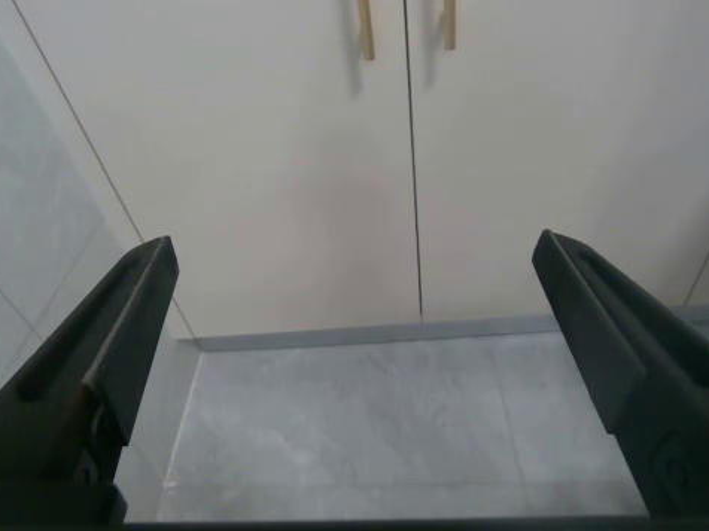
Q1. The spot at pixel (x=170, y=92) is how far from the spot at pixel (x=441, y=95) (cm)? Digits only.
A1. 31.5

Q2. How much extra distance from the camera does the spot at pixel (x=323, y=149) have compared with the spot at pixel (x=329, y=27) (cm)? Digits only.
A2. 10.2

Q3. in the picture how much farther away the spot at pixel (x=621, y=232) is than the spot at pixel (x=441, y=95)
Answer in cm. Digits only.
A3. 14.5

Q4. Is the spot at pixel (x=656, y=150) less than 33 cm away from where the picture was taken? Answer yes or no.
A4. No

